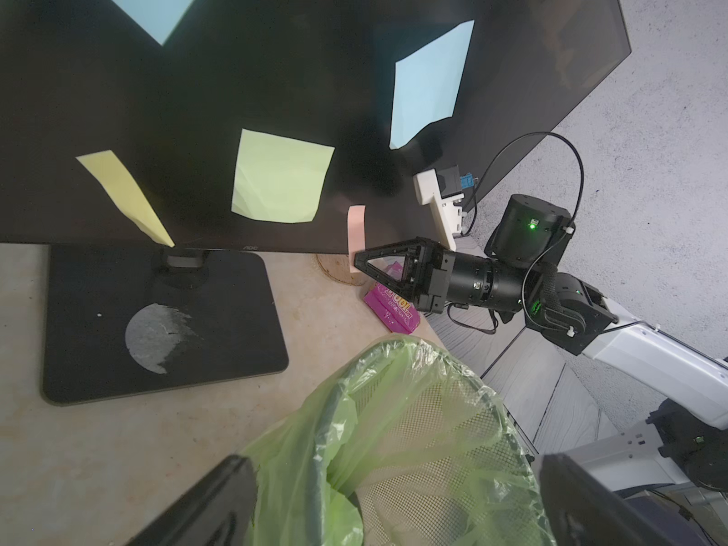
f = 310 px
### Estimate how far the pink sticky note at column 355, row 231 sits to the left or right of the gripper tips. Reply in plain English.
About 33 mm left, I think.

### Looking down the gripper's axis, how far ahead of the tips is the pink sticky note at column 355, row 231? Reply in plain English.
The pink sticky note at column 355, row 231 is 286 mm ahead.

